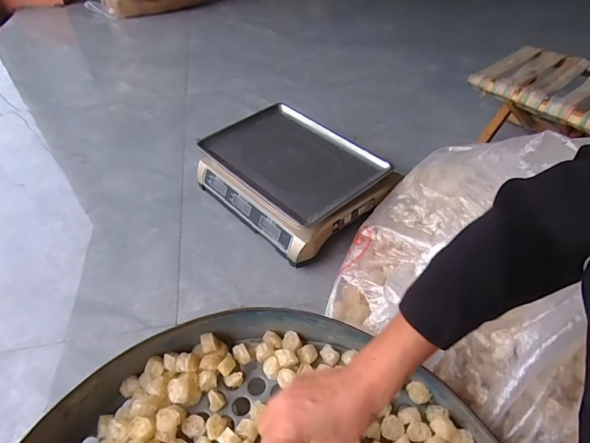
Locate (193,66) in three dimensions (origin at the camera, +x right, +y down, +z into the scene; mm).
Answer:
(-351, -538, 1331)

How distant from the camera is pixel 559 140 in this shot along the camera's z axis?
1.385 feet

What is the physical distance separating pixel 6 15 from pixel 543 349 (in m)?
2.280

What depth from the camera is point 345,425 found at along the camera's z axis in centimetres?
33.6

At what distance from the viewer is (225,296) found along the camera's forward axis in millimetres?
662

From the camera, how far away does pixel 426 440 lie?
1.460ft

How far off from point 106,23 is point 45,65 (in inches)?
13.46

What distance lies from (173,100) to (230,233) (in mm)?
603

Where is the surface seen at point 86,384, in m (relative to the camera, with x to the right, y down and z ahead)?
(-0.253, 0.197, 0.466)

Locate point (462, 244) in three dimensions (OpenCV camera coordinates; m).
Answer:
(0.160, 0.022, 0.368)

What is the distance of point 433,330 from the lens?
0.340 metres

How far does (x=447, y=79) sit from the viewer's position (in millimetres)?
1213

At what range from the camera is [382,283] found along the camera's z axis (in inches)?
23.54

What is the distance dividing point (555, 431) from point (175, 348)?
46.1 centimetres

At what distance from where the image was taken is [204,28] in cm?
166.2

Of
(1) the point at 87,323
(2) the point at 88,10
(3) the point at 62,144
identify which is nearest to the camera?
(1) the point at 87,323

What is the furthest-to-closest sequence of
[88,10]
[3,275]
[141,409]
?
1. [88,10]
2. [3,275]
3. [141,409]

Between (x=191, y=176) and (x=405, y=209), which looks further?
(x=191, y=176)

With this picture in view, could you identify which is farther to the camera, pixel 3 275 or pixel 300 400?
pixel 3 275

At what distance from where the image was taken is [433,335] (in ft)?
1.117

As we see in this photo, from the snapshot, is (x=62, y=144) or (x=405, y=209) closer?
(x=405, y=209)

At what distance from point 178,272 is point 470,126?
840 millimetres
